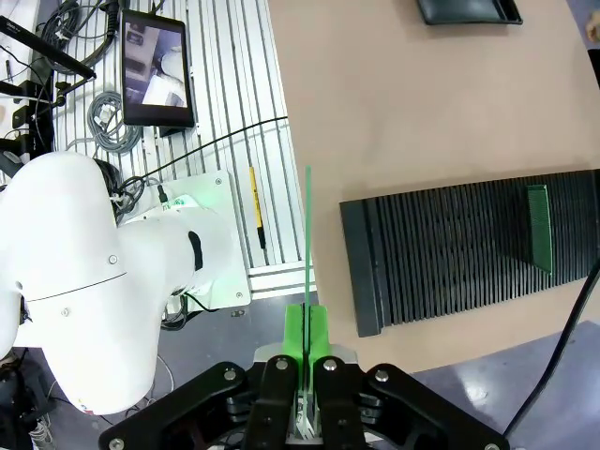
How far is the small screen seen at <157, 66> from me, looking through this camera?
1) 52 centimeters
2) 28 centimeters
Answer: 1) 52 centimeters
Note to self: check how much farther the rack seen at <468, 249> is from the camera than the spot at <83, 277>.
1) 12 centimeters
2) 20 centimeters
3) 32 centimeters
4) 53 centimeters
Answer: 2) 20 centimeters
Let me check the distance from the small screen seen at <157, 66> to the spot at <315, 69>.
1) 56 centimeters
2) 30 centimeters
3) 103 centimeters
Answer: 2) 30 centimeters
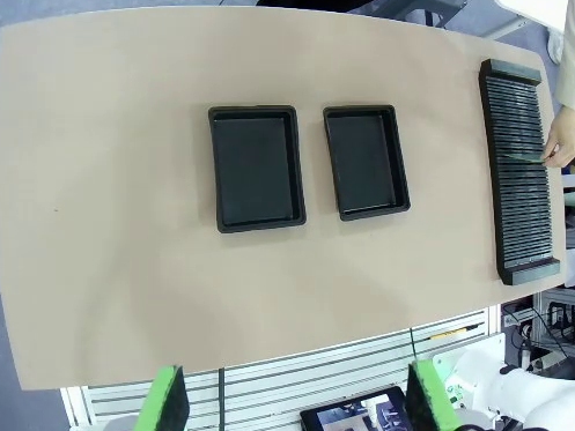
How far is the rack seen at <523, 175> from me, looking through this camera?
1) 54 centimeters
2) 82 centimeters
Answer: 2) 82 centimeters
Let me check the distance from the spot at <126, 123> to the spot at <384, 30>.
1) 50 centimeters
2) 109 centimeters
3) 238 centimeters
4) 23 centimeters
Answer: 1) 50 centimeters
